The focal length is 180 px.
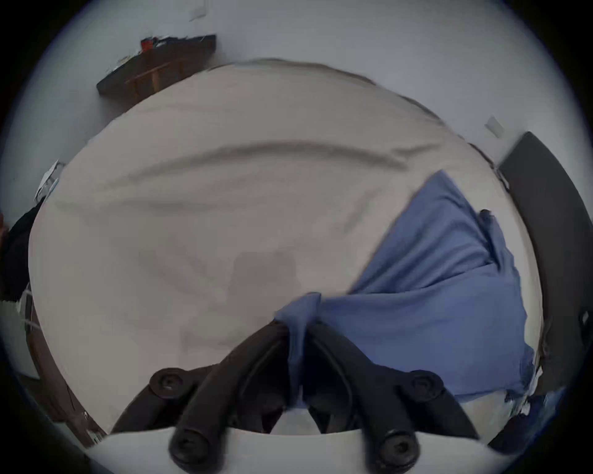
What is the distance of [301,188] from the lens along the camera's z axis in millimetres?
192

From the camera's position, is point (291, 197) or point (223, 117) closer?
point (291, 197)

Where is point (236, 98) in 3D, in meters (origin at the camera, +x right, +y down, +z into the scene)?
(-0.149, -0.345, 0.328)

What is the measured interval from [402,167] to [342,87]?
565 mm

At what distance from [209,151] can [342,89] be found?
0.64 m

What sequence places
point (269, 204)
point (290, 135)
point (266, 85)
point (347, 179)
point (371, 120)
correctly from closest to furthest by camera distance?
point (269, 204) < point (347, 179) < point (290, 135) < point (371, 120) < point (266, 85)

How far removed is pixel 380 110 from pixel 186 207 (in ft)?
2.07

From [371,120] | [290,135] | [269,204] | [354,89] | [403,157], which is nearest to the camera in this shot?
[269,204]

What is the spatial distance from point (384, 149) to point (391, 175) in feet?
0.29

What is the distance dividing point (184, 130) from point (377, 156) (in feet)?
1.13

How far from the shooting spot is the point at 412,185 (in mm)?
248

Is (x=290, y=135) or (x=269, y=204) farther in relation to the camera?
(x=290, y=135)

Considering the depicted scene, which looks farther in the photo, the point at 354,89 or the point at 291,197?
the point at 354,89

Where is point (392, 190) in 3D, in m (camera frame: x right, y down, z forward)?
(0.140, -0.069, 0.227)

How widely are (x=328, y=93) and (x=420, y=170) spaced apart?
39.8cm

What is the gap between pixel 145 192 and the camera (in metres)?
0.16

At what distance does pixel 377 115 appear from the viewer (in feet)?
1.32

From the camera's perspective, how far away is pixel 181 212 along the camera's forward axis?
15.4 cm

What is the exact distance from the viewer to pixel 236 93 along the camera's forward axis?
0.35 metres

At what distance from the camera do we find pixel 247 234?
15.9cm

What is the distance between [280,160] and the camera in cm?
21.0

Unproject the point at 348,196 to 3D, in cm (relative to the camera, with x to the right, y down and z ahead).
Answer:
(6.2, -5.0, 20.1)

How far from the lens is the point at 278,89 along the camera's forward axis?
0.40m
